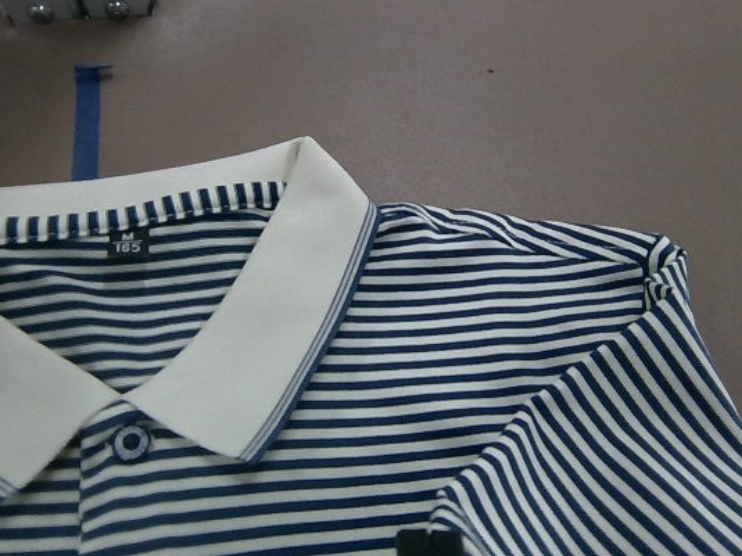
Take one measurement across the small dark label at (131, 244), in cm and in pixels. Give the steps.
True size ~ 1.4 cm
Edge pixels: (108, 244), (149, 244)
Size in pixels = 149 - 108 = 41 px
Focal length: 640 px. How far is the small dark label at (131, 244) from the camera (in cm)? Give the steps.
Distance from the camera = focal length * true size / size in pixels = 640 * 1.4 / 41 = 21.9 cm
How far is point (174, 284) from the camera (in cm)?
23.6
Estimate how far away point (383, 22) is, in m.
0.325
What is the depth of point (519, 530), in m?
0.195
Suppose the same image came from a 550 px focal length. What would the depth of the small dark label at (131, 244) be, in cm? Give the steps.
Distance from the camera = focal length * true size / size in pixels = 550 * 1.4 / 41 = 18.8 cm
